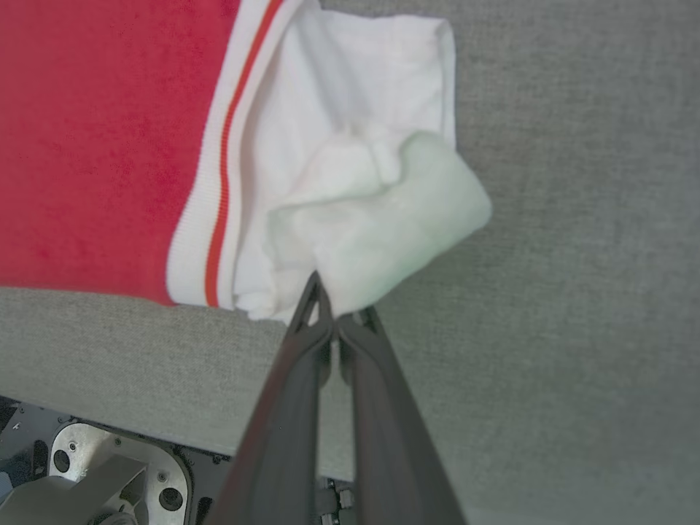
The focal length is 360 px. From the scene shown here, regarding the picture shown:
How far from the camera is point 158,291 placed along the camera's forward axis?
0.437 ft

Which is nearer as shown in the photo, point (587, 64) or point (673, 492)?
point (587, 64)

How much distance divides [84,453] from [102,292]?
0.376 m

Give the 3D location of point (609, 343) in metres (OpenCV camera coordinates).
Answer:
(0.088, 0.028, 0.124)

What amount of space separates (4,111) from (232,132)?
0.343 ft

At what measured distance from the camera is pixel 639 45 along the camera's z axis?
111 millimetres

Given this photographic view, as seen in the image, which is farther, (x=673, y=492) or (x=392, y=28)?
(x=673, y=492)

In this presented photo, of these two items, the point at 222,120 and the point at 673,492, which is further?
the point at 673,492

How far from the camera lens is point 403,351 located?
5.23 inches

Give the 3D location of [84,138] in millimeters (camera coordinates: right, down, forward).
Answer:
(-100, -47, 127)

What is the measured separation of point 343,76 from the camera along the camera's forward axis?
0.356ft

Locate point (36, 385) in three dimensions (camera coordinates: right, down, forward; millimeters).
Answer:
(-159, 63, 169)

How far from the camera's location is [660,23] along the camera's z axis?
109 mm

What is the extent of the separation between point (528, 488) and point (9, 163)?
0.790 ft

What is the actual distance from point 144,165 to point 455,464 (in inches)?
6.39

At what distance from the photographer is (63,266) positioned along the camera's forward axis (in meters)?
0.136

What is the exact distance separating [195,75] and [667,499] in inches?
9.04

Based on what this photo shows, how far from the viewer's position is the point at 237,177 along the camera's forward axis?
0.110m

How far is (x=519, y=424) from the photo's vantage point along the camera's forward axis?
13.3 centimetres

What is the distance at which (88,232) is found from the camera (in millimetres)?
133

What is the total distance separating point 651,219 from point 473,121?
0.065 meters
